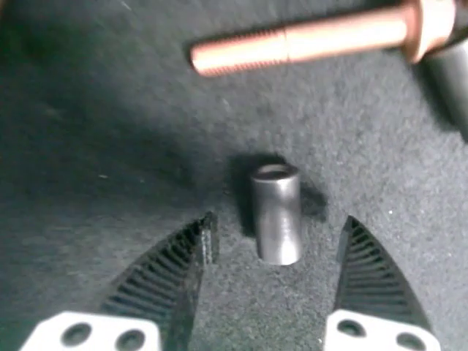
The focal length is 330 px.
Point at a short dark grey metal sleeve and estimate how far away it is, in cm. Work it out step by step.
Location: (276, 212)
Edge pixels: (274, 163), (279, 265)
Span in pixels = √((279 - 274)² + (265 - 163)²) = 102 px
Physical span ≈ 4.0 cm
Depth = focal length · physical span / span in pixels = 330 · 4.0 / 102 = 12.9 cm
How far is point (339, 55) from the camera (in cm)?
11.9
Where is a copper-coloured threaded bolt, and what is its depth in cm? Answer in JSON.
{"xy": [307, 40], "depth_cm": 11.2}
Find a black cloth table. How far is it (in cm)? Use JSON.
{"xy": [88, 146], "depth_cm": 13.7}
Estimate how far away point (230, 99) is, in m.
0.126
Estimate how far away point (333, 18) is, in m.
0.114
